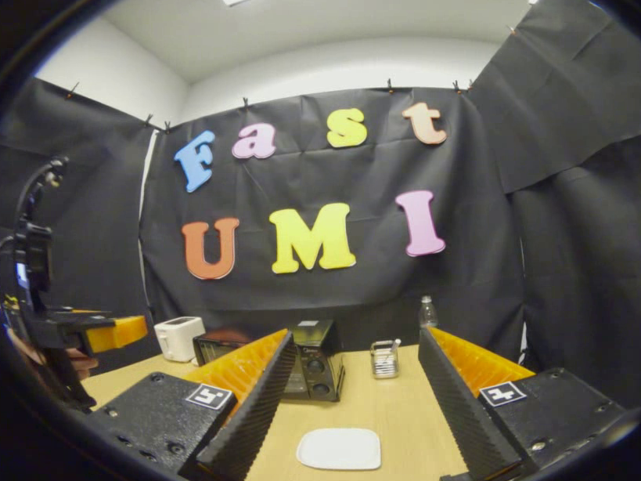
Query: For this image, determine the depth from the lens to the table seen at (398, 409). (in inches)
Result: 16.4 in.
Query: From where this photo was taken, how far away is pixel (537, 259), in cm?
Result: Approximately 69.1 cm.
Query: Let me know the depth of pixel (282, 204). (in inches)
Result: Close to 44.0 in.
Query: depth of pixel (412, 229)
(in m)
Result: 0.962 m, roughly.
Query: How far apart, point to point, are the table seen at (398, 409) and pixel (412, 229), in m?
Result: Roughly 0.755 m in a straight line.
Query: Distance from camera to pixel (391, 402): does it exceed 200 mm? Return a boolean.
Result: True
